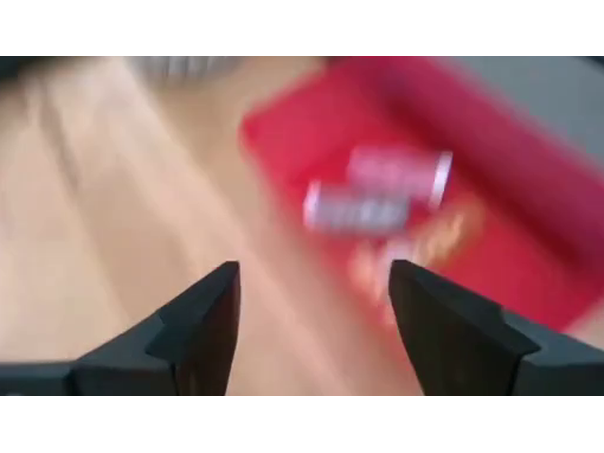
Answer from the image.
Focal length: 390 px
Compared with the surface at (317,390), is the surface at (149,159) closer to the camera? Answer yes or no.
no
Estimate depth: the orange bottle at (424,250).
9.0 in
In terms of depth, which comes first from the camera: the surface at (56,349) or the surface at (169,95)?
the surface at (56,349)
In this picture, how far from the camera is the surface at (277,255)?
9.7 in
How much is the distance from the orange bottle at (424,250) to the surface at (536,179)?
2.8 in
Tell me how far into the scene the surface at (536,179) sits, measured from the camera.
8.7 in
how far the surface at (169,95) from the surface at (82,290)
6.8 in
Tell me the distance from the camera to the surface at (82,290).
9.8 in
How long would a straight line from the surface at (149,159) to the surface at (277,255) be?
5.2 in
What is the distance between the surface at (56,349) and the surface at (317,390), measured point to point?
6.4 in
